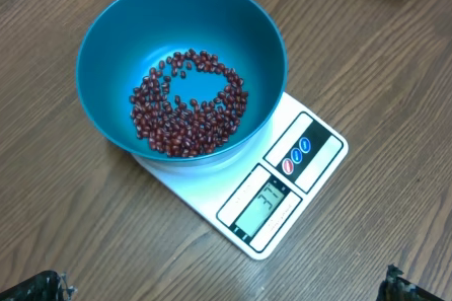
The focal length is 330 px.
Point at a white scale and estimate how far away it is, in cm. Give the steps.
Position in the image: (249, 187)
Endpoints: (197, 211), (292, 99)
Size in pixels = √((292 - 197)² + (211 - 99)²) = 147 px
Real size ≈ 14.9 cm
Depth = focal length · real size / size in pixels = 330 · 14.9 / 147 = 33.4 cm
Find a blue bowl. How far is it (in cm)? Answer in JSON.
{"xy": [157, 22], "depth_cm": 30.8}
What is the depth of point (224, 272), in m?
0.311
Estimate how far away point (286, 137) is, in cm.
32.7
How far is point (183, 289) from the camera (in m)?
0.307
